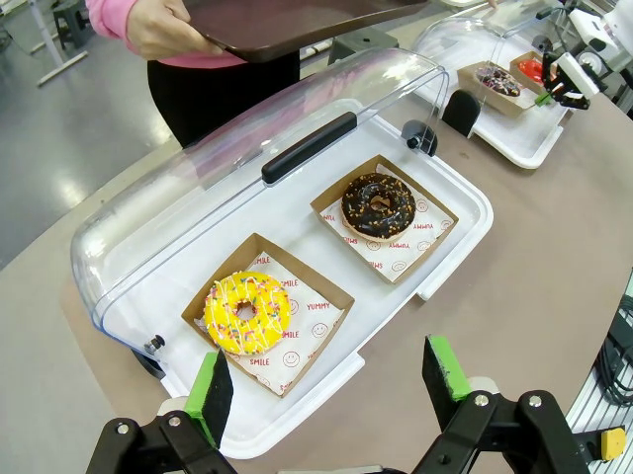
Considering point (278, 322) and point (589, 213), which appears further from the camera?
point (589, 213)

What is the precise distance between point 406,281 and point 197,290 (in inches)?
9.82

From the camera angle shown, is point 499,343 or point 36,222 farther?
point 36,222

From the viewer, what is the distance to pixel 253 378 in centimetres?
34.1

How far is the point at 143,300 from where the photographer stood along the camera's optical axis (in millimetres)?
396

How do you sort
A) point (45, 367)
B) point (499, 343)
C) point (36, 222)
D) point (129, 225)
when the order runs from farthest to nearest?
point (36, 222)
point (45, 367)
point (499, 343)
point (129, 225)

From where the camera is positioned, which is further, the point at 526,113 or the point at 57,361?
the point at 57,361

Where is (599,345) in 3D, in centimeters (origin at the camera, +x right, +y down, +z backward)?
(40.6, 14.8, -38.1)

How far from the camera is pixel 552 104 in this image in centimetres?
59.6

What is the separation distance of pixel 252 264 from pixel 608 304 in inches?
20.74

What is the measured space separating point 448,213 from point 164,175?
0.35 meters

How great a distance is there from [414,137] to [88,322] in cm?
49.8

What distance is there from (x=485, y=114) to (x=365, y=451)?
56.5cm

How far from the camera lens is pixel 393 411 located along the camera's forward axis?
35.4 centimetres

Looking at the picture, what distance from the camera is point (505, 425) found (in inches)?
3.33

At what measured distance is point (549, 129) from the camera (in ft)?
1.81

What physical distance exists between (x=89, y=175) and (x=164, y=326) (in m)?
1.72

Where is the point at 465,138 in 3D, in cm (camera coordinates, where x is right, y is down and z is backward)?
(24.6, -17.1, -54.0)

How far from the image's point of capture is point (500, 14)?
16.74 inches

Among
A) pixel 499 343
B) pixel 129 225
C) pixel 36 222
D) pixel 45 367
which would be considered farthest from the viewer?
pixel 36 222

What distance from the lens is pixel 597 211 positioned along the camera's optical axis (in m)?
0.48

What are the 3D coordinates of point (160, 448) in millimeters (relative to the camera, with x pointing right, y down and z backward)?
(-45, 60, -84)

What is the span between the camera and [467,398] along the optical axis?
9.2 centimetres
